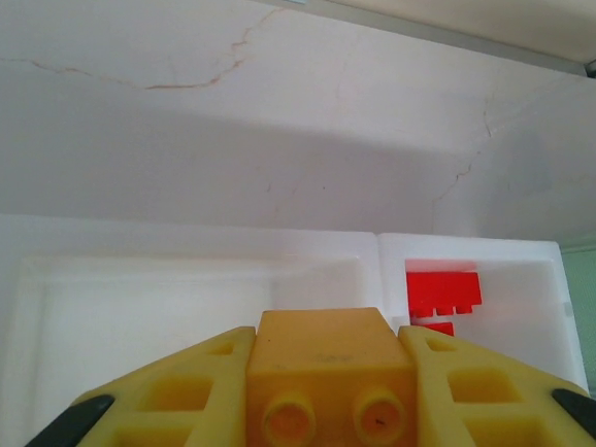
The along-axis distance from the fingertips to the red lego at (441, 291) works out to 11.1 centimetres.
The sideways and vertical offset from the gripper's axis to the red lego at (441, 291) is 6.3 centimetres to the right and 7.1 centimetres down.
